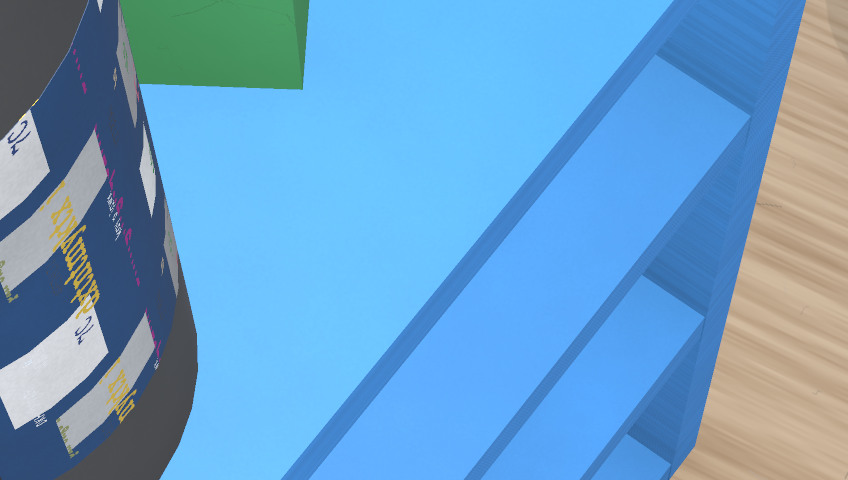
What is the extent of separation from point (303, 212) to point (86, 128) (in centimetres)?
14.4

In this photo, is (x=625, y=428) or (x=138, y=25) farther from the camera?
(x=625, y=428)

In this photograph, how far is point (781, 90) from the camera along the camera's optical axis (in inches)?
26.77

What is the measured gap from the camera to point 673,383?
0.85 metres

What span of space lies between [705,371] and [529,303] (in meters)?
0.22

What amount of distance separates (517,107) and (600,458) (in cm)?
27.7

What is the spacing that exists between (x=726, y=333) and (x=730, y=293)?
15.0 cm

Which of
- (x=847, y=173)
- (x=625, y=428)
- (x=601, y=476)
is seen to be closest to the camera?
(x=625, y=428)

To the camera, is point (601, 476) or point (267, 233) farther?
point (601, 476)

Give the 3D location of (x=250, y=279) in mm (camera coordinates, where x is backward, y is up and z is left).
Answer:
(-504, -8, 34)

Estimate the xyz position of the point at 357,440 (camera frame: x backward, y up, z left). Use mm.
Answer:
(-632, -49, 16)

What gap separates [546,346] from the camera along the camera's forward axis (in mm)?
642

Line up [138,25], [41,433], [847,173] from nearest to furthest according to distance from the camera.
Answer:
[41,433] < [138,25] < [847,173]

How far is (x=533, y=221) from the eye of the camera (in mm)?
656

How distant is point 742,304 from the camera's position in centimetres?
95.5

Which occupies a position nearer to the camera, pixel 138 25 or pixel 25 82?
pixel 25 82

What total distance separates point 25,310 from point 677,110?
1.021 ft

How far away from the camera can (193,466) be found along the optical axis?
488mm

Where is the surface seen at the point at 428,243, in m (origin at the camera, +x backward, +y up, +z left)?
(-0.507, -0.001, -0.001)

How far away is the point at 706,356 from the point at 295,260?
35.0cm

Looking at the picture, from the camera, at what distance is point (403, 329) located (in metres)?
0.50

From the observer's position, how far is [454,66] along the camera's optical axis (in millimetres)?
523

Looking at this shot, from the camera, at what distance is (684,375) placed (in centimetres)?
83.8
